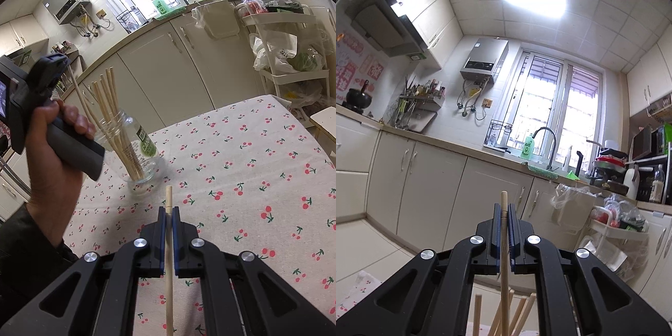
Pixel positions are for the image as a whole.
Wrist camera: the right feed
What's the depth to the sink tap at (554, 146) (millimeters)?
The sink tap at (554, 146) sits about 1256 mm away.

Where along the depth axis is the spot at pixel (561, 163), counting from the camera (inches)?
Close to 57.0 in.

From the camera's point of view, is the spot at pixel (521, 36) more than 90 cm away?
Yes

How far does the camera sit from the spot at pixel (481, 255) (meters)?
0.072 m, roughly.

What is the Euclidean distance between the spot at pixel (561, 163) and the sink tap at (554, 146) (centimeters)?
Straight line: 27.2 cm.

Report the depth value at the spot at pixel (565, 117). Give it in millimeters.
Roughly 1512 mm.

